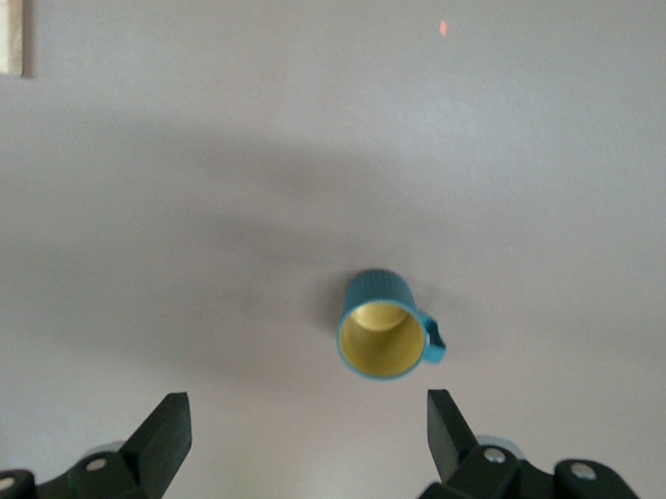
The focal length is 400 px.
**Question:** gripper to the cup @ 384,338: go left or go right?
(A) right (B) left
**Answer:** A

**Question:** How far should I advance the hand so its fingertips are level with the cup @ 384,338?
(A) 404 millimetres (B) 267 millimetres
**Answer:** B

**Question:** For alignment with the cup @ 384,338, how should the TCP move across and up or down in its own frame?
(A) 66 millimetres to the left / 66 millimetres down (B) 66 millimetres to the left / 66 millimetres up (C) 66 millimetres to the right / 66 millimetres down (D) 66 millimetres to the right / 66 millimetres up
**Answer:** C

